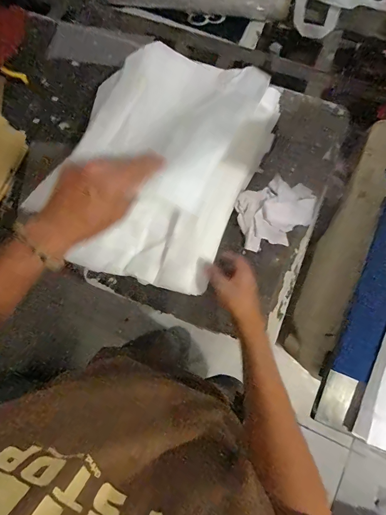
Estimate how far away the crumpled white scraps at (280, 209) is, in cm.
62.8
